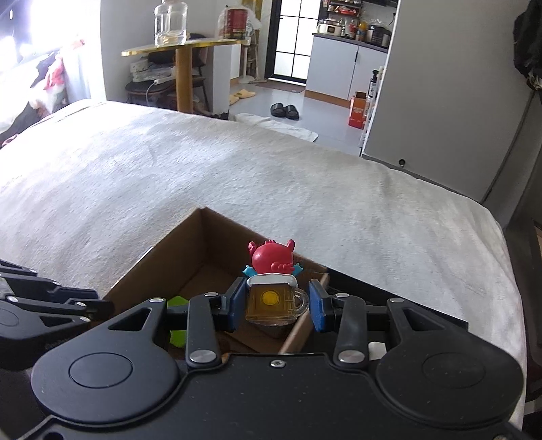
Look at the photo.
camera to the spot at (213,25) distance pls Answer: About 125.4 cm from the camera.
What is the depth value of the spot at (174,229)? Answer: 23.5 cm, roughly.
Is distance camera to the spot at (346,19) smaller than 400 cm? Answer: Yes.
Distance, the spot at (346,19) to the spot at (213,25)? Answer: Around 168.6 cm.
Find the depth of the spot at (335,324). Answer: It's roughly 9.0 cm from the lens.
